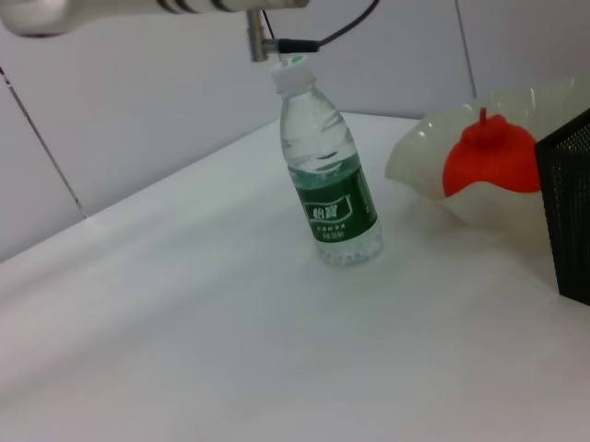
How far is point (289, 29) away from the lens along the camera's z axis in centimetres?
89.4

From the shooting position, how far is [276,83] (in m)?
0.43

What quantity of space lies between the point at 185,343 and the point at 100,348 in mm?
94

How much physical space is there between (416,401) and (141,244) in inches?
17.78

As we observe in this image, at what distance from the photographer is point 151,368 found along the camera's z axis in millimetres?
454

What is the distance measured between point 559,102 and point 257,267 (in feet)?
1.06

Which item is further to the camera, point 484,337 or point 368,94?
point 368,94

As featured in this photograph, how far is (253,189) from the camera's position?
2.391ft

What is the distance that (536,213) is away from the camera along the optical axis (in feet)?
1.35

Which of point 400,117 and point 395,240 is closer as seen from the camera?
point 395,240

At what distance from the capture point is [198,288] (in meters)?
0.54

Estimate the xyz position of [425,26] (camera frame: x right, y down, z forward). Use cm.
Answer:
(14.5, -23.0, 65.8)

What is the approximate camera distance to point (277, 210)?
64.3cm

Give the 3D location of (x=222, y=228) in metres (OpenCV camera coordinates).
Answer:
(-0.092, 0.007, 0.651)

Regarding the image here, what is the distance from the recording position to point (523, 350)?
1.116ft

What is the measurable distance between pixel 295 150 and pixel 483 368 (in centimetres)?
21.2

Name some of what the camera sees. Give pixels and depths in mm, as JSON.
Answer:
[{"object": "fruit plate", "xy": [424, 161], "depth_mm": 537}]

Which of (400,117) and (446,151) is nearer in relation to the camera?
(446,151)
